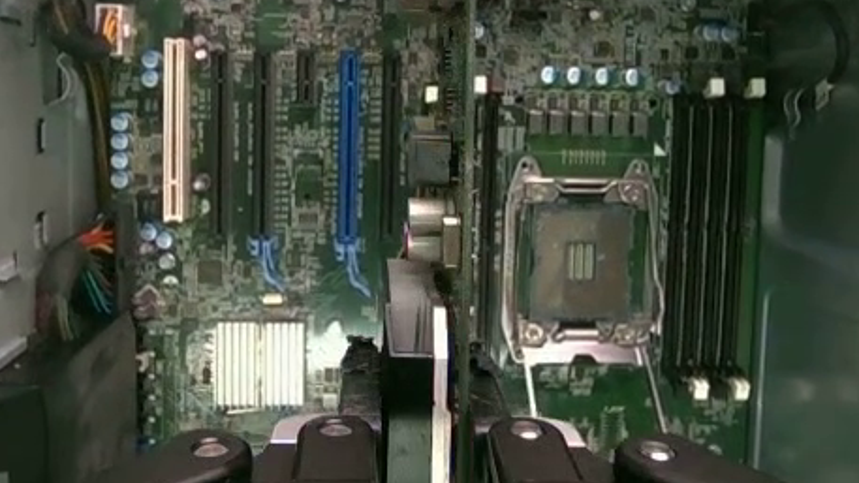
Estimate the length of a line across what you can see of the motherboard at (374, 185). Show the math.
Actual span ~ 31.5 cm
Edges: (111, 179), (754, 194)
Span in the image = sqrt((754 - 111)**2 + (194 - 179)**2) = 643 px
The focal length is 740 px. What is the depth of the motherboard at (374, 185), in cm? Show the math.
Depth = focal length * actual span / span in the image = 740 * 31.5 / 643 = 36.3 cm
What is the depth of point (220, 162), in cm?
35.7
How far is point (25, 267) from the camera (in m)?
0.286
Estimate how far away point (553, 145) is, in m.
0.364
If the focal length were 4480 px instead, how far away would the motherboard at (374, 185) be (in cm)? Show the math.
Depth = focal length * actual span / span in the image = 4480 * 31.5 / 643 = 219.5 cm
